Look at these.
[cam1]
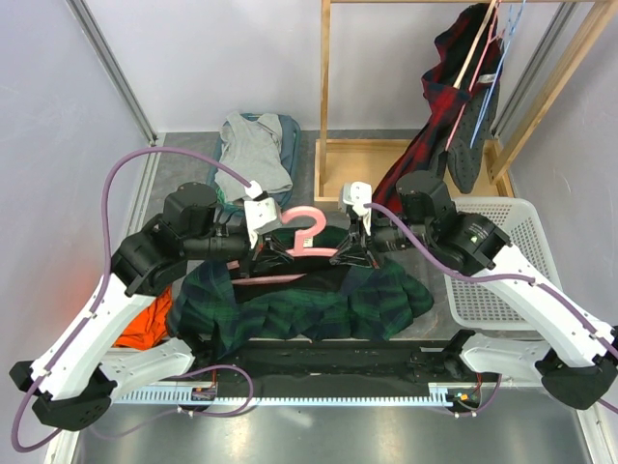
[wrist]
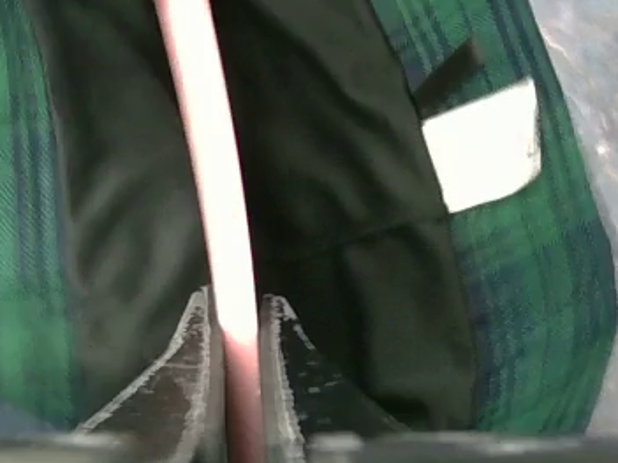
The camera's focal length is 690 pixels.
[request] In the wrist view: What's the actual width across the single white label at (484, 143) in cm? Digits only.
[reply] 3
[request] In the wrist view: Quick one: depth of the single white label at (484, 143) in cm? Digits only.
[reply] 22
